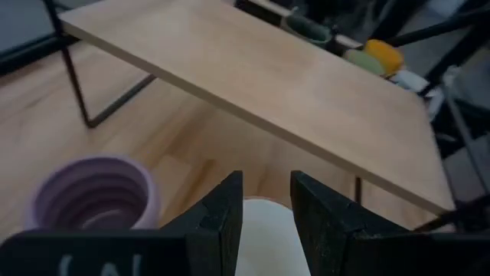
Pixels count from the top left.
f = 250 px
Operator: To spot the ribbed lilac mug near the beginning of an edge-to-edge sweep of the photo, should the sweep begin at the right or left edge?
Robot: Left.
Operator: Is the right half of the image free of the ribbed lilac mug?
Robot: Yes.
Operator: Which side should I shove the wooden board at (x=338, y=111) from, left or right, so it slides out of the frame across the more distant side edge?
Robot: Right.
